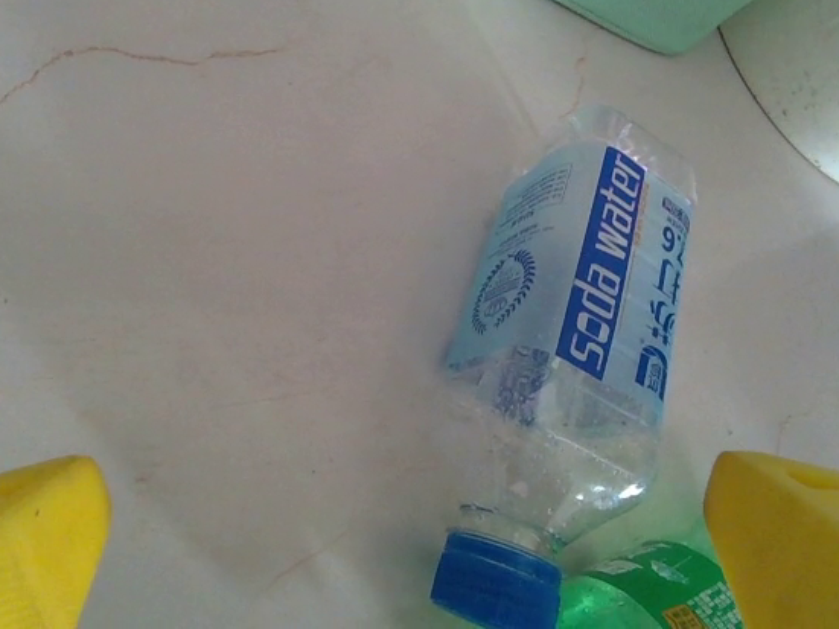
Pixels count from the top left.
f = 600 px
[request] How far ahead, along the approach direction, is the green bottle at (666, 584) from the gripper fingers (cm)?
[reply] around 3.8 cm
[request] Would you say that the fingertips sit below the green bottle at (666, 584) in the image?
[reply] no
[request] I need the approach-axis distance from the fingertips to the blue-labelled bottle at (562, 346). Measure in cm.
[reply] around 6.3 cm
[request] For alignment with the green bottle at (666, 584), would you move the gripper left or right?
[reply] right
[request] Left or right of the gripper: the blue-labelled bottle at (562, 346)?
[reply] right
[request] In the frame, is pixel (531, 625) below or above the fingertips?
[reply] below
